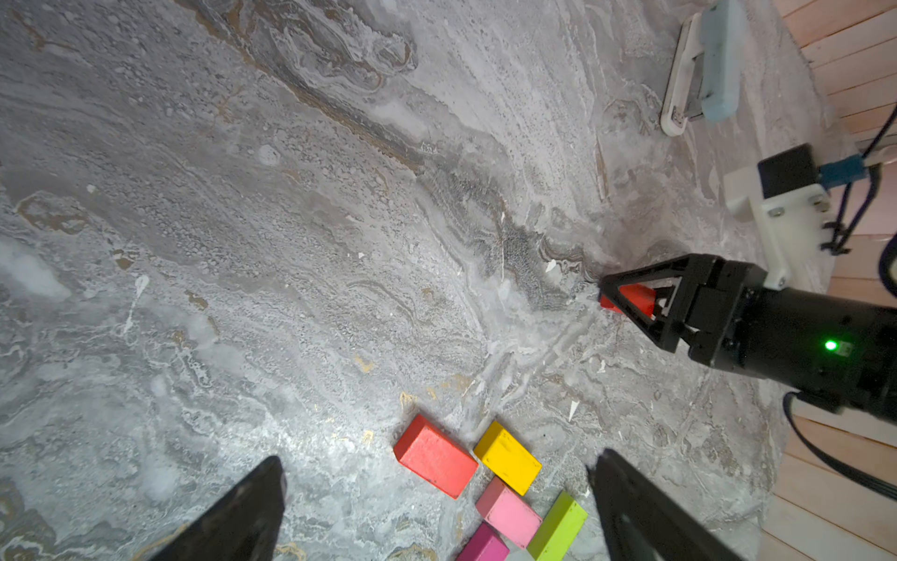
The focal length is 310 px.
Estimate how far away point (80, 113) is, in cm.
13.9
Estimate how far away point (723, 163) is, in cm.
35.6
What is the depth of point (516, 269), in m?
0.249
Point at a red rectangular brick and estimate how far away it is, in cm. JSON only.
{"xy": [428, 452], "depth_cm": 21.7}
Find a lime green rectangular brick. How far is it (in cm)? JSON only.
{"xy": [562, 524], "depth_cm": 28.4}
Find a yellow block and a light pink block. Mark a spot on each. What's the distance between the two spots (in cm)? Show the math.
Yellow block: at (500, 450), depth ≈ 24.5 cm
Light pink block: at (509, 515), depth ≈ 25.6 cm
Gap across the image ≈ 5.5 cm
Depth gap = 25.6 − 24.5 = 1.1 cm
Straight-line distance = √(gap across the image² + depth gap²) = √(5.5² + 1.1²) = 5.6 cm
